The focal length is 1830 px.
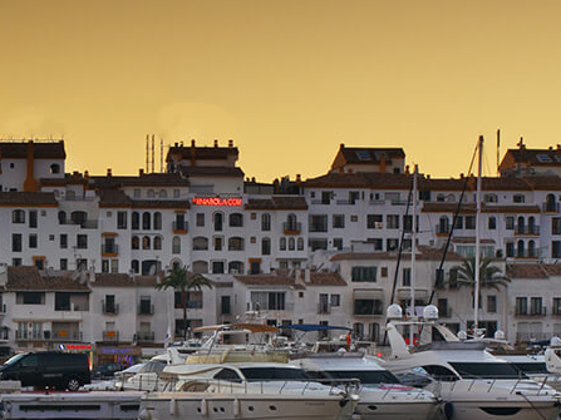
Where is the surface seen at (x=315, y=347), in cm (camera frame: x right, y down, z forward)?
(129, 521, 6954)

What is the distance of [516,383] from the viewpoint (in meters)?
50.7

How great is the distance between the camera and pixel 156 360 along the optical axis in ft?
202

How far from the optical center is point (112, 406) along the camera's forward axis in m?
50.3

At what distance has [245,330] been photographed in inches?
2628

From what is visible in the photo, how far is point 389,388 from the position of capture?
4938 cm

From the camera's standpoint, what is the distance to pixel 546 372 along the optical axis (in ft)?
180

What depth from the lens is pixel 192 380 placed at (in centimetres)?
4980

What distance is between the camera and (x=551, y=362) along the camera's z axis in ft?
196

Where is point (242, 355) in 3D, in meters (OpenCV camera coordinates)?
(-1.06, 4.07, 51.39)

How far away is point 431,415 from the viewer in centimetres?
4950

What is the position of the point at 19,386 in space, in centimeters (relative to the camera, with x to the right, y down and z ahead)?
(-844, 574, 5876)
